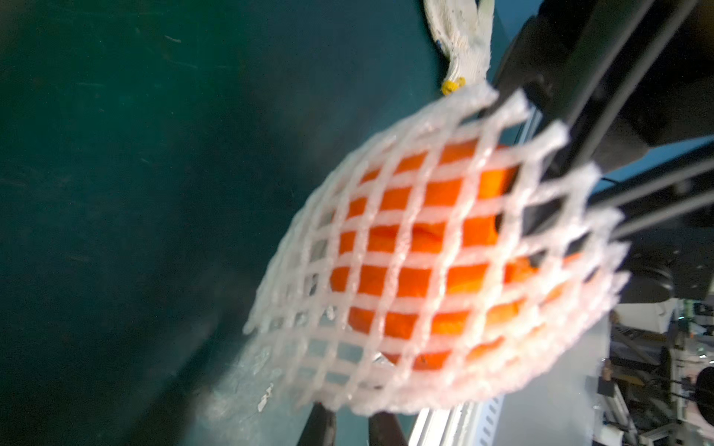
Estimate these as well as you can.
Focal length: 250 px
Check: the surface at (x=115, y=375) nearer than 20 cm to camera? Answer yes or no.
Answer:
yes
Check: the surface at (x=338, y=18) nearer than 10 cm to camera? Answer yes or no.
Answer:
no
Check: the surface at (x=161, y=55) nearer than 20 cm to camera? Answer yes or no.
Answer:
yes
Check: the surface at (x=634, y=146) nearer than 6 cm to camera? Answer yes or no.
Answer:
no
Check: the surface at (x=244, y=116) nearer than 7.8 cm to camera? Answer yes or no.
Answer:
no
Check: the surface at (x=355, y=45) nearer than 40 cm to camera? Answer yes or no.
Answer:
yes
